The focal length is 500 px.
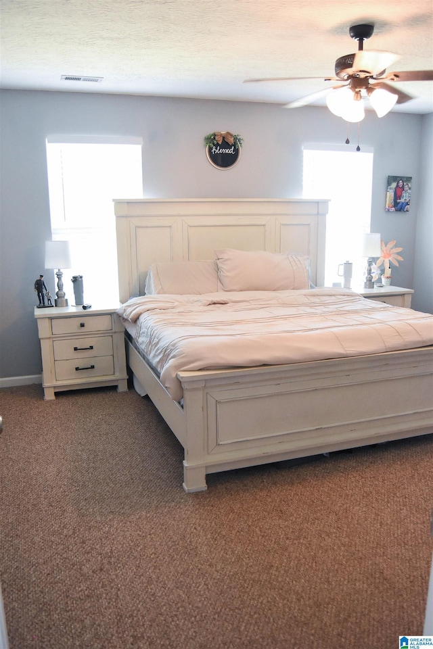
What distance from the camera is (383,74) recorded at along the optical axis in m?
2.67

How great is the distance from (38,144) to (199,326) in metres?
2.24

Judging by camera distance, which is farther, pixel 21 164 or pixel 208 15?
pixel 21 164

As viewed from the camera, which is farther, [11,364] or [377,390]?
[11,364]

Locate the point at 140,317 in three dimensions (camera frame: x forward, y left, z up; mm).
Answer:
(3441, 522, 49)

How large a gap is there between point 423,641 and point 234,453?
1.37m

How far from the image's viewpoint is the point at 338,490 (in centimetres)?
247

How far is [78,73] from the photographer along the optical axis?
3535 millimetres

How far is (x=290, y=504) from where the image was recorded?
235cm

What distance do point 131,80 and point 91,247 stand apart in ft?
4.48

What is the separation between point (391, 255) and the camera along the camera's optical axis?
16.3 ft

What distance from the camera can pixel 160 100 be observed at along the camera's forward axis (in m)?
4.24

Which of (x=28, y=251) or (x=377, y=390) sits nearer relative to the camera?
(x=377, y=390)

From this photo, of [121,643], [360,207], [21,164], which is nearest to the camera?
[121,643]

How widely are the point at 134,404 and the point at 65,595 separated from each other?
196 centimetres

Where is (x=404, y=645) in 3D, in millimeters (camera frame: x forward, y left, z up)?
(1495, -561, -956)

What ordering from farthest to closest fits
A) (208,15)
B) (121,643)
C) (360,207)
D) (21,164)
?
(360,207)
(21,164)
(208,15)
(121,643)

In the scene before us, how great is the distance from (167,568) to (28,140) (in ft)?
11.1

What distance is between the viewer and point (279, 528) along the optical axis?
2168mm

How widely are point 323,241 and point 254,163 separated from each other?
954 mm

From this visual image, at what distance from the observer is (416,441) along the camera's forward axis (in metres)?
3.01

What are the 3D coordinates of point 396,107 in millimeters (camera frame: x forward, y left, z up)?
(4766, -1705, 2065)

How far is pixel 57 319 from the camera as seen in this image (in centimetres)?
380
